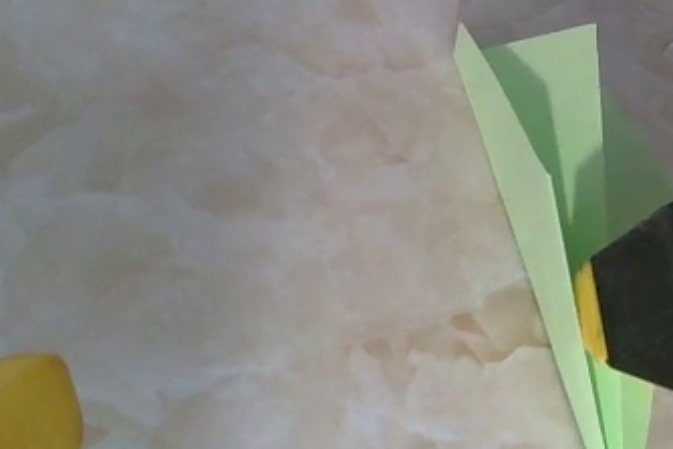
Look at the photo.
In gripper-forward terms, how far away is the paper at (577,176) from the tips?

7.8 inches.

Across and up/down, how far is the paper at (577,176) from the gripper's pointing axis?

Right 1.8 inches, then down 3.4 inches.

